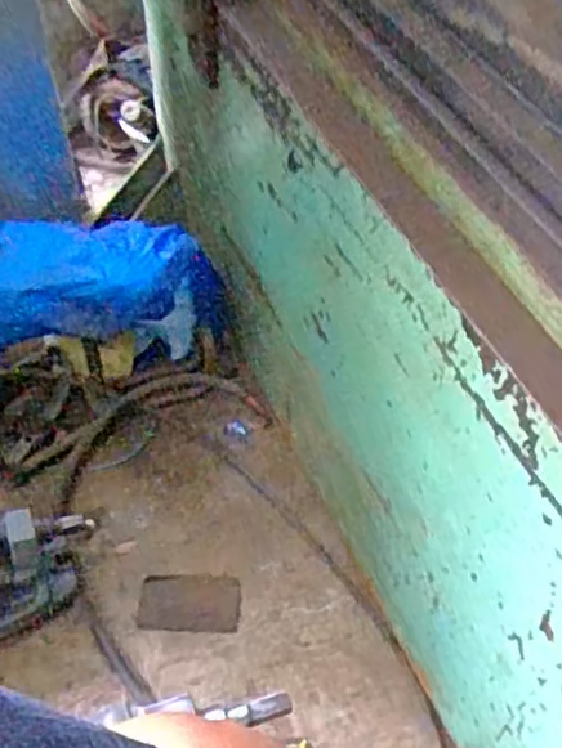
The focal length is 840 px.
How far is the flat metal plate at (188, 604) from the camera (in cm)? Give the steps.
Opposite edges: (137, 602), (241, 605)
True size ≈ 12.5 cm
Apparent size = √((241 − 137)² + (605 − 602)²) = 104 px
Distance from the camera = focal length × true size / apparent size = 840 × 12.5 / 104 = 101.0 cm
